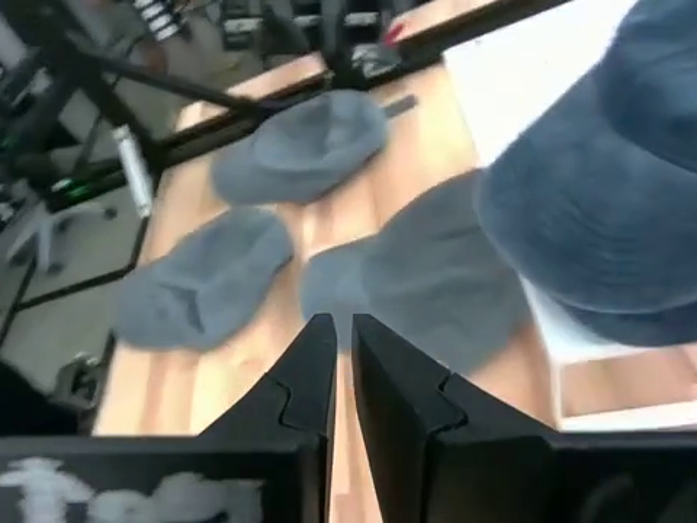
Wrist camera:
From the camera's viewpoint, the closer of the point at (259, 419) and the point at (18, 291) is the point at (259, 419).
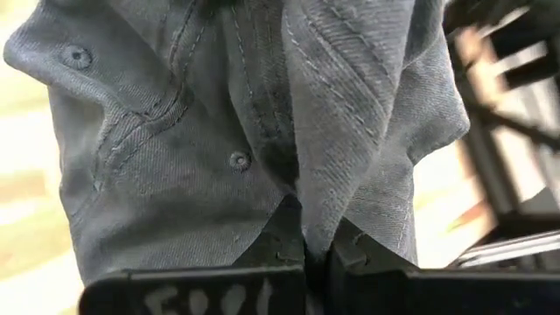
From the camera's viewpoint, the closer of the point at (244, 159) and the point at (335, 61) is the point at (335, 61).
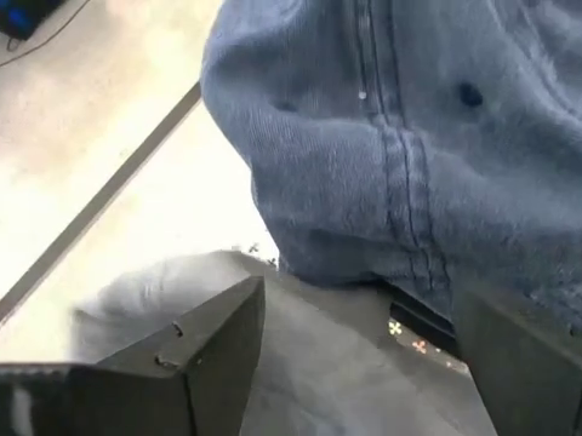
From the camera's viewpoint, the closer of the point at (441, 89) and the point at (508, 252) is the point at (508, 252).
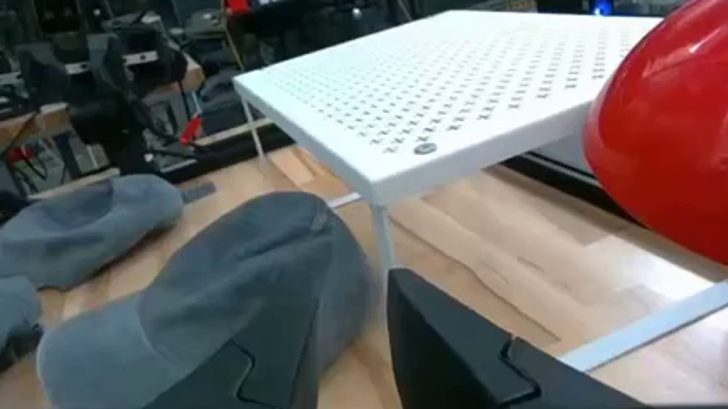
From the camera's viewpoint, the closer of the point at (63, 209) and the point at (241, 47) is the point at (63, 209).
